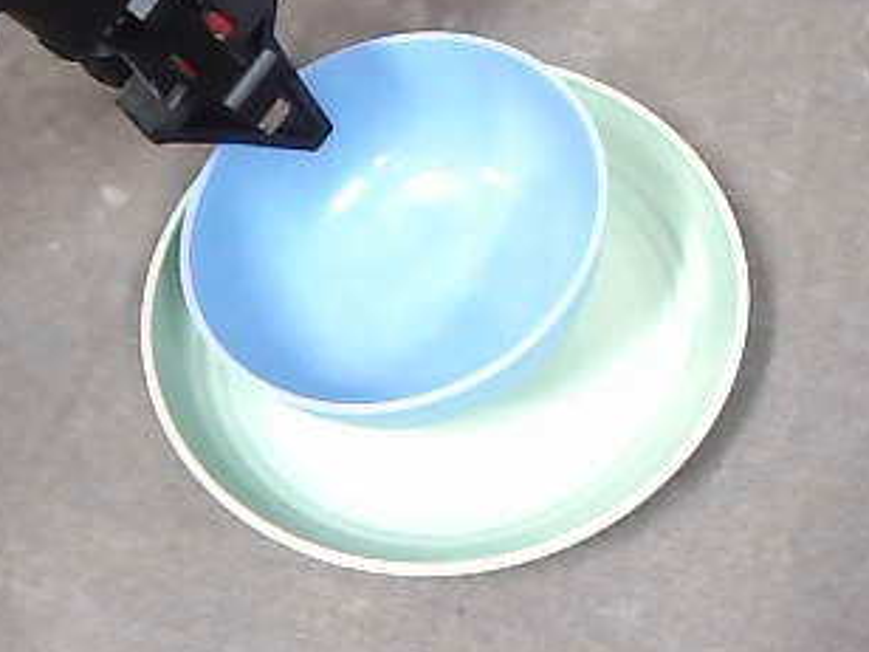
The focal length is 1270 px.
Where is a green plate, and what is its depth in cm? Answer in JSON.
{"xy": [509, 481], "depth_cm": 40.8}
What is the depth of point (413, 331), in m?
0.435
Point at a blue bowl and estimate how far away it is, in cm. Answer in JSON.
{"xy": [390, 269], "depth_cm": 44.6}
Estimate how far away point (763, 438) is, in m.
0.409
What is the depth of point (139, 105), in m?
0.381
